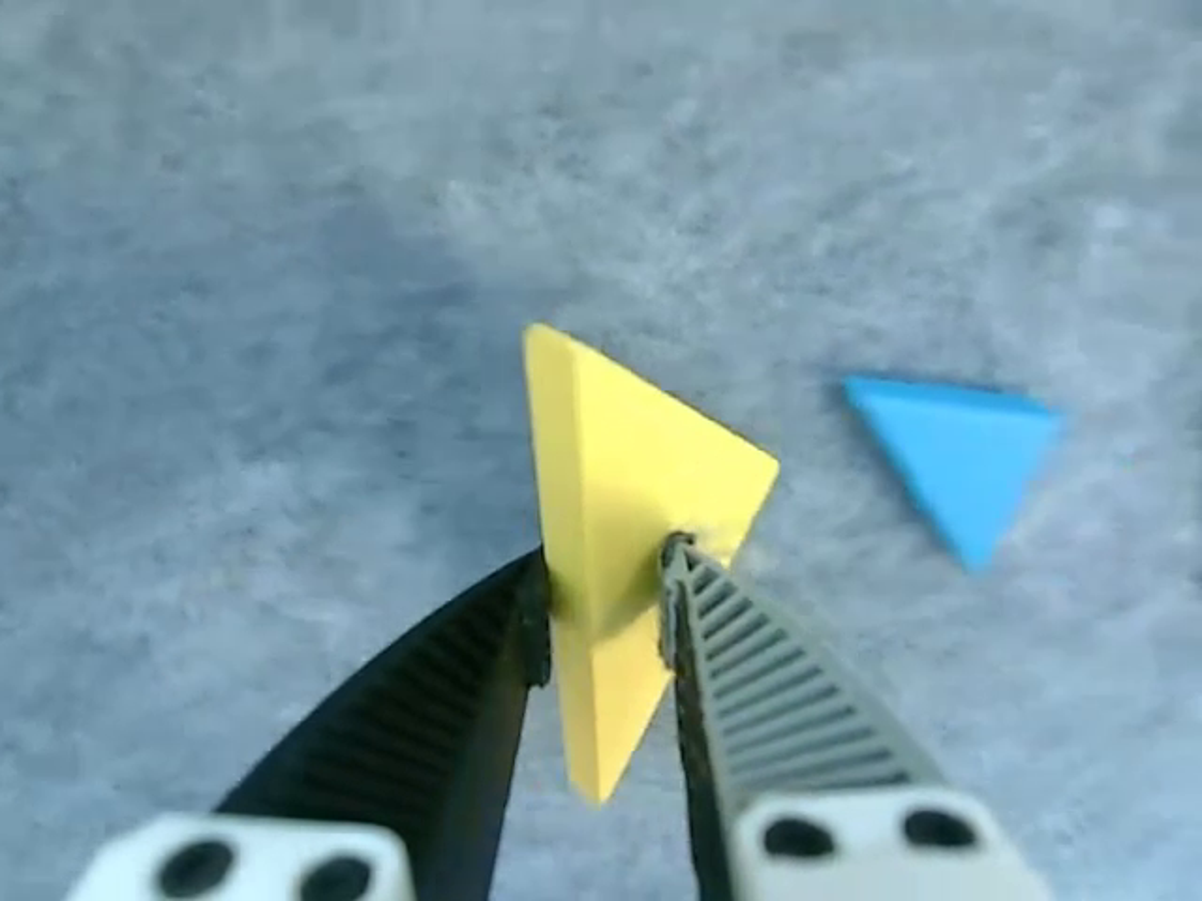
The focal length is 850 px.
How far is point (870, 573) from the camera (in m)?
0.158
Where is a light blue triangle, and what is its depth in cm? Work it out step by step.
Position in the image: (956, 458)
Opposite edges: (843, 397), (1023, 494)
Size in the image = √((1023 - 843)² + (494 - 397)²) = 204 px
True size ≈ 3.4 cm
Distance from the camera = focal length · true size / size in the image = 850 · 3.4 / 204 = 14.2 cm
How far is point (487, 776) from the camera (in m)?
0.099
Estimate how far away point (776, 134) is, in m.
0.118
